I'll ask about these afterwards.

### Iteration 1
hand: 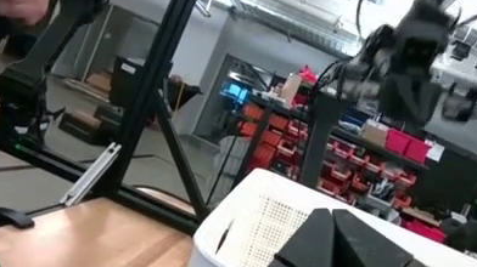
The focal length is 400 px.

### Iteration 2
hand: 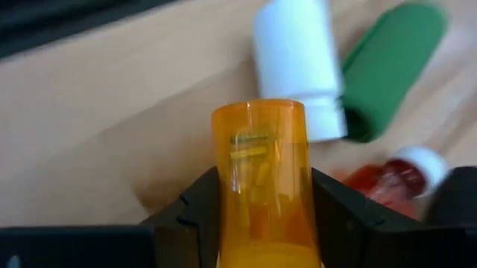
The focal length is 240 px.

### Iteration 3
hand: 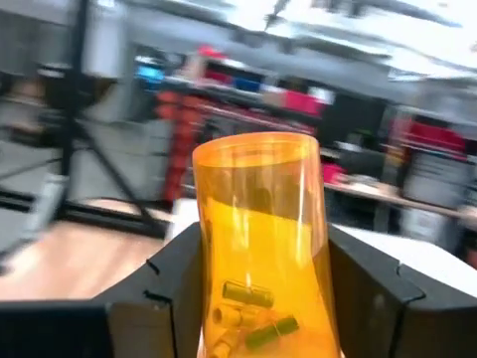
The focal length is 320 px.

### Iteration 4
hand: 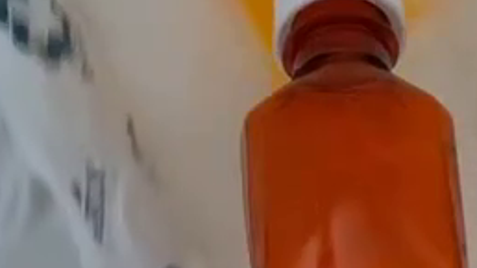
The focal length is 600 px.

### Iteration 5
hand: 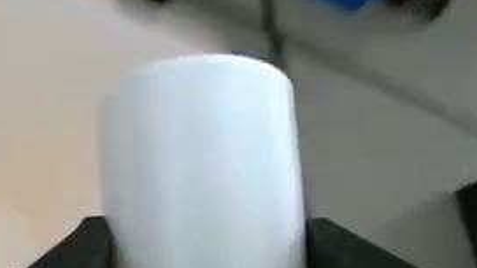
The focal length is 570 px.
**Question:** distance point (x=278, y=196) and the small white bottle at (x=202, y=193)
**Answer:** 0.014 m

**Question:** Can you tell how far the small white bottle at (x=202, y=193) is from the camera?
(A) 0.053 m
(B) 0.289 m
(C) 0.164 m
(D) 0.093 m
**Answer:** (D) 0.093 m

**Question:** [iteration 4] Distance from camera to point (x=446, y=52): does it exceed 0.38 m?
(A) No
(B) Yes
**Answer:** (A) No

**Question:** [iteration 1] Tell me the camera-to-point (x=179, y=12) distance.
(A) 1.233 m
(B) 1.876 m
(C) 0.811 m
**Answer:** (C) 0.811 m

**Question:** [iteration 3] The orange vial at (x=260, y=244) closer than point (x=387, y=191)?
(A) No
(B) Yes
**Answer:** (B) Yes

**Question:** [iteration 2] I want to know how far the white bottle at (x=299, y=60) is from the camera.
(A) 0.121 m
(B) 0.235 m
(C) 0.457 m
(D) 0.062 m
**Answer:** (A) 0.121 m

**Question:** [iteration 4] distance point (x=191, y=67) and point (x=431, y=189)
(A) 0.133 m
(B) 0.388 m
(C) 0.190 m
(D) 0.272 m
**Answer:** (A) 0.133 m

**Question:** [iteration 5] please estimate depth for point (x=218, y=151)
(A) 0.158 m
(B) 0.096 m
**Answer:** (B) 0.096 m

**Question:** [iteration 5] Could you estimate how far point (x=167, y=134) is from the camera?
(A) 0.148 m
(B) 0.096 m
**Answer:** (B) 0.096 m

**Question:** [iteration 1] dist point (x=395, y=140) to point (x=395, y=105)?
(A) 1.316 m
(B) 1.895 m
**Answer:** (B) 1.895 m

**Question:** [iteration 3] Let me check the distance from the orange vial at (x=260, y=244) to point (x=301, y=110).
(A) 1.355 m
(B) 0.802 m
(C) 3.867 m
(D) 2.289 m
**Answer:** (D) 2.289 m

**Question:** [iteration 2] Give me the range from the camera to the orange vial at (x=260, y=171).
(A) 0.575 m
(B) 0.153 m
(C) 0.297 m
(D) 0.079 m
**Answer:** (D) 0.079 m

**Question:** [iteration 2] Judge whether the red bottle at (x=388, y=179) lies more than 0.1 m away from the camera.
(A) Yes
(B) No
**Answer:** (A) Yes

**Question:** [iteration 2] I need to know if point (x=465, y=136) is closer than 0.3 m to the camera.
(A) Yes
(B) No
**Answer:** (A) Yes

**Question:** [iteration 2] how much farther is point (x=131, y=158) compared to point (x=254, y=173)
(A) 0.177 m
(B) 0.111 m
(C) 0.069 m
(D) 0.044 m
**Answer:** (D) 0.044 m

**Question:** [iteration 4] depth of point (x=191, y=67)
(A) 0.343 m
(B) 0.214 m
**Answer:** (B) 0.214 m

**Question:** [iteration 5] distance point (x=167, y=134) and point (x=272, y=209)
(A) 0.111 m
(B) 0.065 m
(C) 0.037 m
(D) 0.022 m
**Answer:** (D) 0.022 m

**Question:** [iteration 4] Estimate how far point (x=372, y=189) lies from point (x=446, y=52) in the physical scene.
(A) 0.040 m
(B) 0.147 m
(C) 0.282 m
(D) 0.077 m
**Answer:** (B) 0.147 m

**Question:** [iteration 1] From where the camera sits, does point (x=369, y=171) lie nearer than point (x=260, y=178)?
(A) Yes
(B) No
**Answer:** (B) No

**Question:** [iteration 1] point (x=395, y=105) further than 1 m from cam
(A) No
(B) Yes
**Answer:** (A) No

